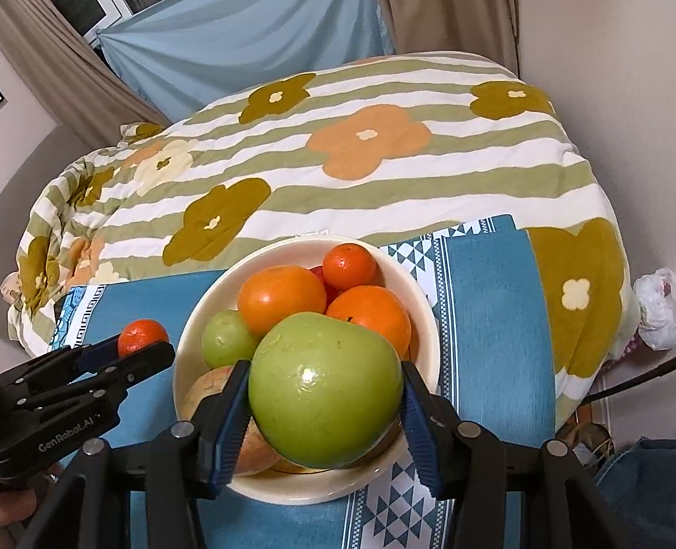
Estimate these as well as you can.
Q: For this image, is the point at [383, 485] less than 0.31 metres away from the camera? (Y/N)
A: Y.
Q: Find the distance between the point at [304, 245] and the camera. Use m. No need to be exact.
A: 0.26
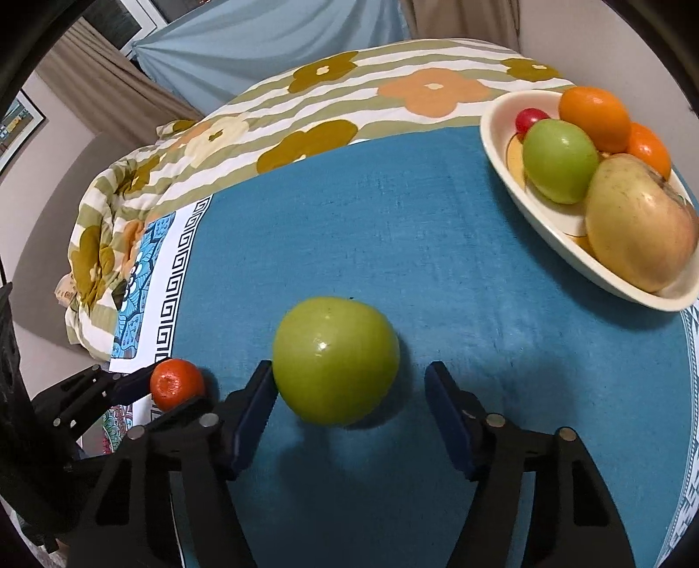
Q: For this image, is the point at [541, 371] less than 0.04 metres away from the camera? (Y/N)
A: N.
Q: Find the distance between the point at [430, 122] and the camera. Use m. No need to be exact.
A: 0.47
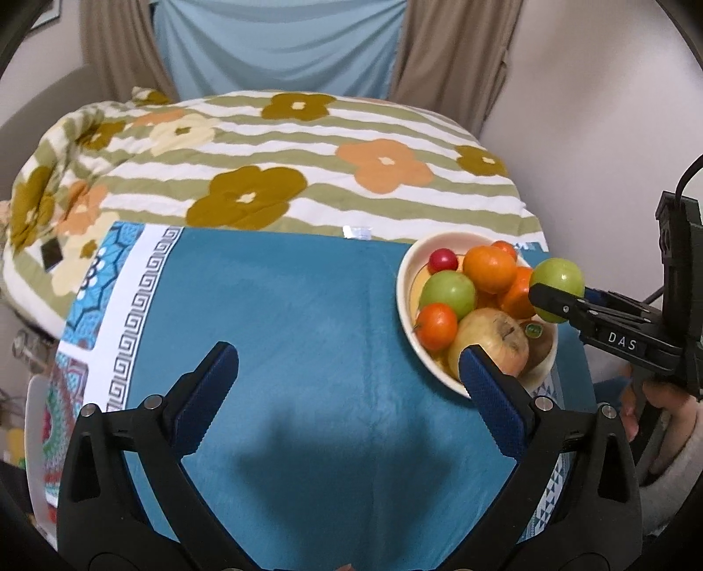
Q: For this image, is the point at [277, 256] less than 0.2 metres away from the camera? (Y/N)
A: N.
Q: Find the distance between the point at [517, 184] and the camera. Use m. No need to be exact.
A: 0.98
